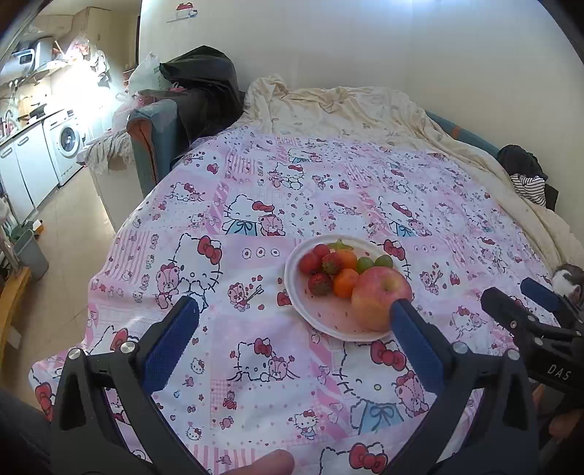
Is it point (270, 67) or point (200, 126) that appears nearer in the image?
point (200, 126)

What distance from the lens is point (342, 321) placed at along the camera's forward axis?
0.953ft

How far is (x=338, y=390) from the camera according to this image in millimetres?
206

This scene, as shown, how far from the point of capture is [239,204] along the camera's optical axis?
0.438m

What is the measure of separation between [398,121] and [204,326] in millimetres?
1495

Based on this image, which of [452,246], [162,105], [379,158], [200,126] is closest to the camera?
[452,246]

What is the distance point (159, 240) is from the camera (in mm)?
315

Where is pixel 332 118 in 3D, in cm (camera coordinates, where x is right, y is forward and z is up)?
(22.1, 113.4, 65.5)

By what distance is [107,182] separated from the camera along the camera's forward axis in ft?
2.046

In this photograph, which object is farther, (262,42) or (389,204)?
(262,42)

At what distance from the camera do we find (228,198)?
43.7cm

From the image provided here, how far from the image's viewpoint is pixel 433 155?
89.1 cm

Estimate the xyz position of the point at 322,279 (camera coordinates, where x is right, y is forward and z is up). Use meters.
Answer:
(0.041, 0.309, -0.062)

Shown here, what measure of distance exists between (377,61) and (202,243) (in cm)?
171.2

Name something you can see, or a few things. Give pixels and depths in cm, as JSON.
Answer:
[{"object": "pink cartoon bedspread", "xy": [256, 205], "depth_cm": 44.8}, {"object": "apple", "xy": [380, 296], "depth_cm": 24.1}, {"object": "white plate", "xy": [321, 318], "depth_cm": 28.9}]

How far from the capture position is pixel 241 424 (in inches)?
6.44

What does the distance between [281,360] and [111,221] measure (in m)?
0.972

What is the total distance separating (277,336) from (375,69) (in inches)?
69.39
